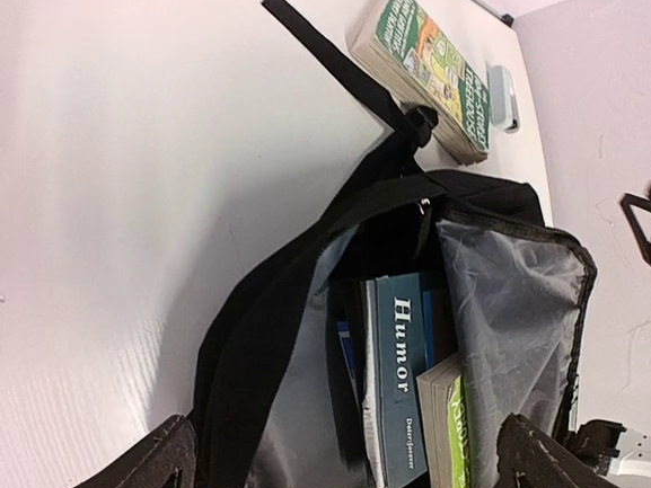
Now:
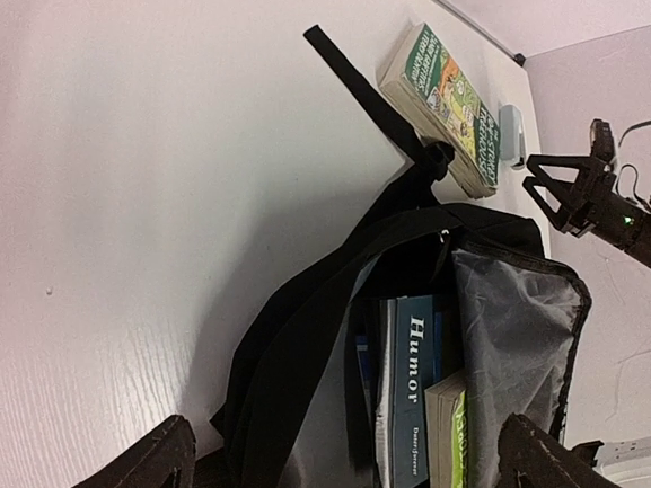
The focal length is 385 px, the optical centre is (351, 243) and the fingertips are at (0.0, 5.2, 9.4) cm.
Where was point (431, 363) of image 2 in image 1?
[422, 347]
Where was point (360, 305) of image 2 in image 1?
[339, 289]
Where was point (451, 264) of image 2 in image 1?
[436, 237]
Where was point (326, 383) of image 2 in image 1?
[305, 376]
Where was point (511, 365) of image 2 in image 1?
[511, 345]
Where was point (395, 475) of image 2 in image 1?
[388, 470]
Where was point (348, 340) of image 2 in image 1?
[328, 328]
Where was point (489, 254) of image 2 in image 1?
[477, 223]
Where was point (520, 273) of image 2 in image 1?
[516, 243]
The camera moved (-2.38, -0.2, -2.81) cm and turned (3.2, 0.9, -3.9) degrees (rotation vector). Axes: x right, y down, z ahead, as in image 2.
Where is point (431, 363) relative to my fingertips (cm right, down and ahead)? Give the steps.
Same point in image 1: (422, 347)
Lens distortion: too large to triangulate
Depth by eye ≈ 31.2 cm
Right of the camera ≈ 6.8 cm
Down from the camera ≈ 10.2 cm
From the fingertips = (right, down, depth) - fingertips = (6.8, 10.2, 31.2) - (0.0, 5.2, 9.4) = (6.8, 5.0, 21.8) cm
Between the fingers? no
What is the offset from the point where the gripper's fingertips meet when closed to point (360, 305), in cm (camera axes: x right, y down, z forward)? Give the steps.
Same point in image 1: (339, 289)
Lens distortion: small
With the camera's turn undone = (339, 289) rotated by (-3.2, -0.9, 3.9) degrees = (329, 310)
Shift in x = 329 - 360 = -31 px
Pixels from centre = 329 - 351 = -22 px
Depth = (focal length * move right - pixels from centre * move ahead) / shift = (385 * (-2.38) - (-22) * (-2.81)) / (-31) = (-916.3 - 61.82) / (-31) = -978.12 / (-31) = 31.6 cm
Right of the camera = (x - centre x) * depth / focal length = (360 - 351) * 31.6 / 385 = 0.7 cm
Down from the camera = (y - centre y) * depth / focal length = (305 - 243) * 31.6 / 385 = 5.1 cm
From the fingertips = (right, down, depth) - fingertips = (0.7, 5.1, 31.6) - (0.0, 5.2, 9.4) = (0.7, -0.1, 22.2) cm
Between the fingers? no
